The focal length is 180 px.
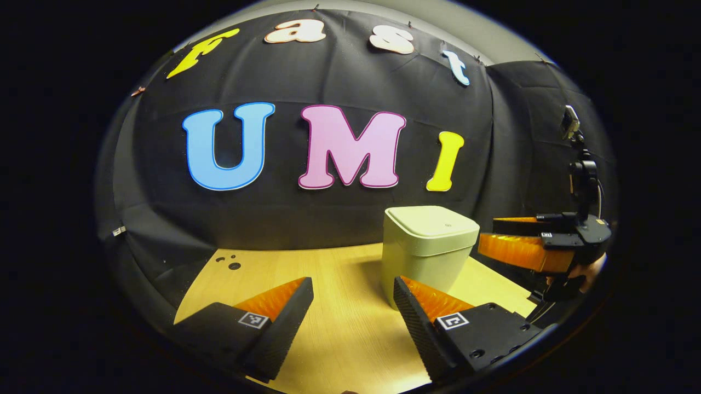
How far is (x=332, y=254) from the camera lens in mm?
691

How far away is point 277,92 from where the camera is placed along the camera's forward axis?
1.289 ft

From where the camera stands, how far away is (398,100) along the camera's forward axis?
0.493 meters

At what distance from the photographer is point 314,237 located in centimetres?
66.4

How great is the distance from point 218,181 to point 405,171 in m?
0.647

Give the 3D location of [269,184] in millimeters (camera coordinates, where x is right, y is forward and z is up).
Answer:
(-265, 518, 66)

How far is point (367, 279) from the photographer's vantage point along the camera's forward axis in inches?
21.10

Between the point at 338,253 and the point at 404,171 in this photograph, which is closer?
the point at 404,171

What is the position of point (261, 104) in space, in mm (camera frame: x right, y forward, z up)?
(-265, 390, 326)

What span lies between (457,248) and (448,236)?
0.051 metres

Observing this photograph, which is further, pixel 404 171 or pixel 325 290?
pixel 404 171

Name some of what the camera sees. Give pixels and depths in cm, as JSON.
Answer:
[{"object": "garbage bin", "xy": [427, 246], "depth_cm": 30.0}, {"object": "desk", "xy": [339, 273], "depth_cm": 56.7}]

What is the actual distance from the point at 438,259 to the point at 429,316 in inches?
10.85

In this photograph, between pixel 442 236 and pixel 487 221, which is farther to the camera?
pixel 487 221

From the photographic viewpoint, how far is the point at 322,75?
40.4 centimetres

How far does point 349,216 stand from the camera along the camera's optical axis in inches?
25.49

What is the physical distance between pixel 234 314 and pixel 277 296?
44 millimetres

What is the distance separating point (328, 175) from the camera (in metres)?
0.552
